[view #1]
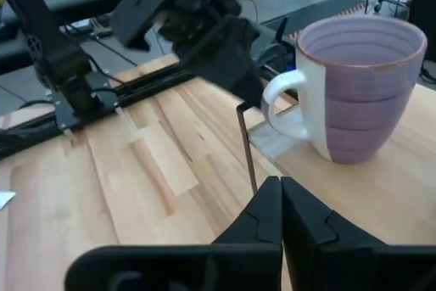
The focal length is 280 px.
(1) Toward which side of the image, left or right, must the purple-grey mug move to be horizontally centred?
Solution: left
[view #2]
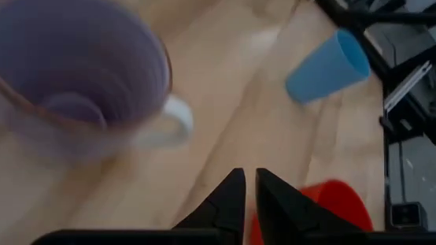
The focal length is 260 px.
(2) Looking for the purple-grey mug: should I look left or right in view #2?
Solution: left
